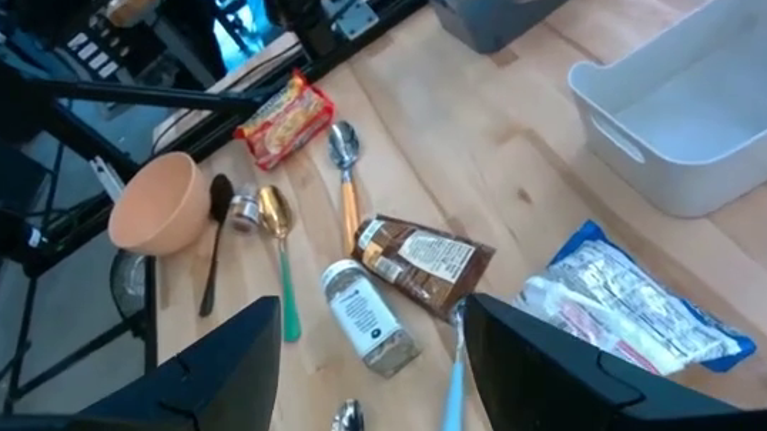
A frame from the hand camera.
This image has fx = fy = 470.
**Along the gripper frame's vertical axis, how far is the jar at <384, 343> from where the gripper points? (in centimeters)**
down: 15.5 centimeters

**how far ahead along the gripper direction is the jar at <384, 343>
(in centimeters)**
22.9 centimeters

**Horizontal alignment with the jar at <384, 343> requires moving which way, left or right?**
right

